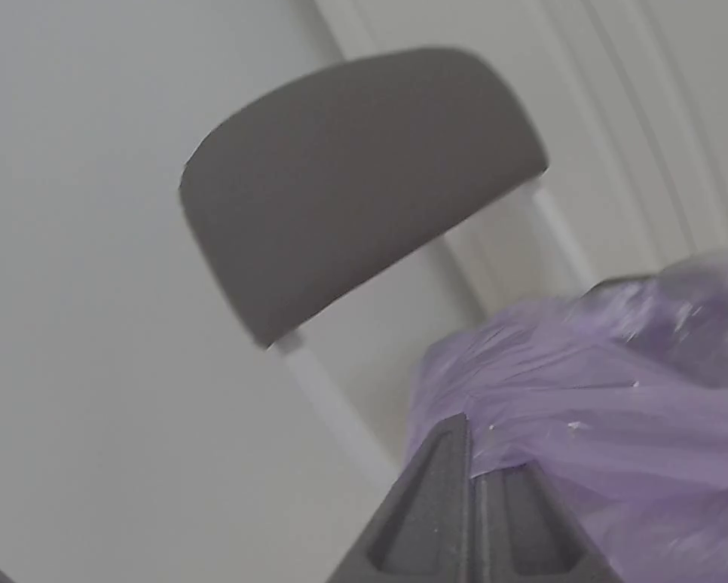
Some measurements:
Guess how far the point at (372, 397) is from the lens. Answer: Roughly 79.3 cm.
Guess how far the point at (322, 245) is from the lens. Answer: Roughly 34.4 cm.
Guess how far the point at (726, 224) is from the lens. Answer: Roughly 40.1 cm.
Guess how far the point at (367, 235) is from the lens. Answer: Roughly 35.5 cm.
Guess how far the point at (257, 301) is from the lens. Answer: Roughly 33.1 cm.
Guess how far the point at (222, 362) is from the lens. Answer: Roughly 61.8 cm.
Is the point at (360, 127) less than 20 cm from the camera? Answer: No.
